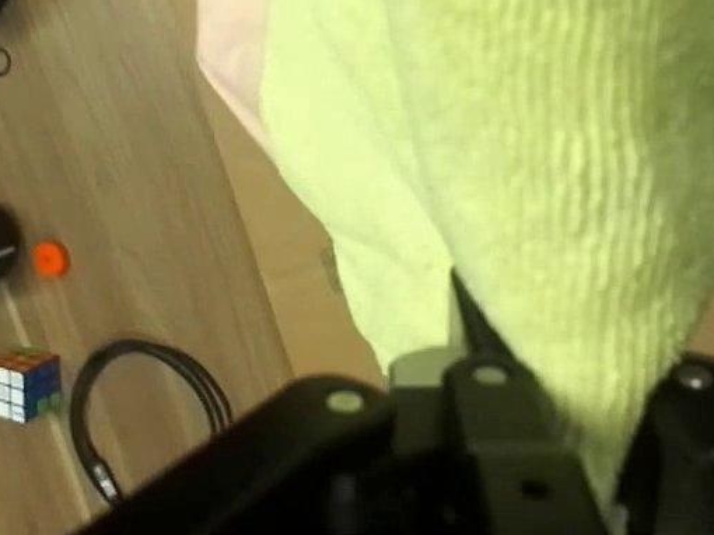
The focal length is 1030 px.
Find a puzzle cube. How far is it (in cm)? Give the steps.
Position in the image: (23, 378)
Edges: (22, 352), (22, 422)
Size in the image = 422 − 352 = 70 px
Physical size ≈ 7.4 cm
Distance = focal length × physical size ÷ size in the image = 1030 × 7.4 ÷ 70 = 108.9 cm
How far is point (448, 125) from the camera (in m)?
0.130
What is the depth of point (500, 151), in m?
0.127
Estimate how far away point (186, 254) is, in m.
1.031
